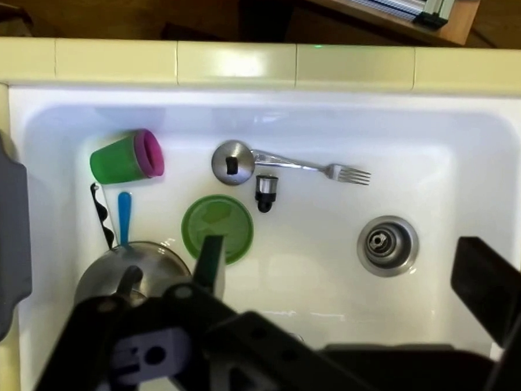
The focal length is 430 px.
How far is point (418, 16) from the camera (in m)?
0.743
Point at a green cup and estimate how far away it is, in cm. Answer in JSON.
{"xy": [118, 159], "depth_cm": 69.0}
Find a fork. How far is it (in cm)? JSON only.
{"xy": [310, 166], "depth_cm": 74.0}
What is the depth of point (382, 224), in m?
0.764
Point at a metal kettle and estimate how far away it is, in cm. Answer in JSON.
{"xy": [161, 264], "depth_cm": 70.6}
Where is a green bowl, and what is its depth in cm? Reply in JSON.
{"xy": [218, 217], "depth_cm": 72.6}
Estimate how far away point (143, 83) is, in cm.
56.4
